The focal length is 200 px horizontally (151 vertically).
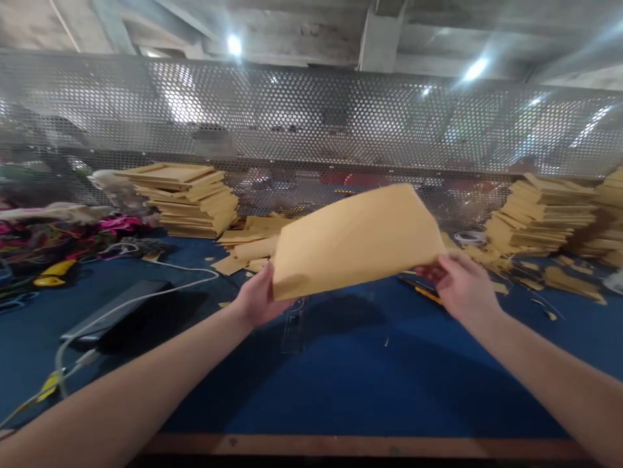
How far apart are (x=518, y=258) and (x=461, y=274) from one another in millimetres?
457

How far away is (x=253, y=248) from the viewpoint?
0.52 metres

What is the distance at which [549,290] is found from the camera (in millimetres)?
395

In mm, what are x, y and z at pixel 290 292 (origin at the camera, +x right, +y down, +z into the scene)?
(-28, 109, 294)

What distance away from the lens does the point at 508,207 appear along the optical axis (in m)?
0.53

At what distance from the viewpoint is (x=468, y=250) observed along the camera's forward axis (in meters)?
0.55

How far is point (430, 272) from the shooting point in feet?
0.97

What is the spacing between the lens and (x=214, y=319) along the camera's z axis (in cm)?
27.7

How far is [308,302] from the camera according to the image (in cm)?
39.4

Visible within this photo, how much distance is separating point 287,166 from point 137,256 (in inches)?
18.38

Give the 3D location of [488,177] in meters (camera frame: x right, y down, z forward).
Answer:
(0.492, -0.206, 0.494)

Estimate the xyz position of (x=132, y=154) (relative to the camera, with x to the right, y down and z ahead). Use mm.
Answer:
(-472, -282, 615)

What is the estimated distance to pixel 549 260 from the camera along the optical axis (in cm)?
50.0

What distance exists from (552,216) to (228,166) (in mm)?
860

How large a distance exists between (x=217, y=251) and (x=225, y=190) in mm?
217

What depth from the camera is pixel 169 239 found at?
0.61 meters

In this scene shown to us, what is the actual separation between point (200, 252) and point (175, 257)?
52mm
